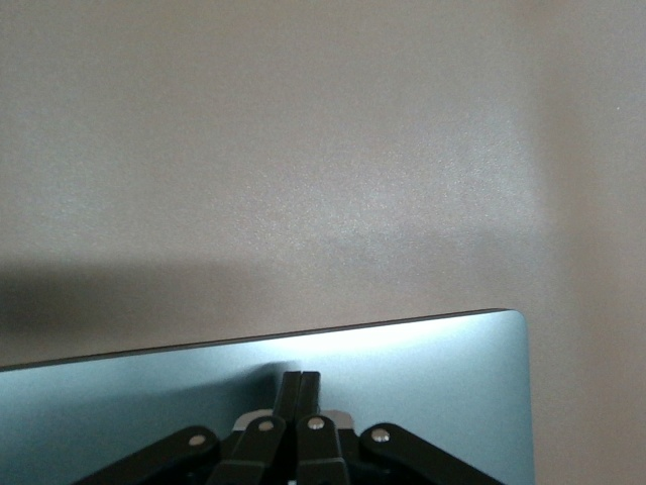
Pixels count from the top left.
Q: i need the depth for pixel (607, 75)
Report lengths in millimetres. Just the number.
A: 240
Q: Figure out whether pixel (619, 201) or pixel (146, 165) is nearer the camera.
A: pixel (146, 165)
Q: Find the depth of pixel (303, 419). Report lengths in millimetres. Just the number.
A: 119
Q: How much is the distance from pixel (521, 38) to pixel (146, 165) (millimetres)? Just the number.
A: 217
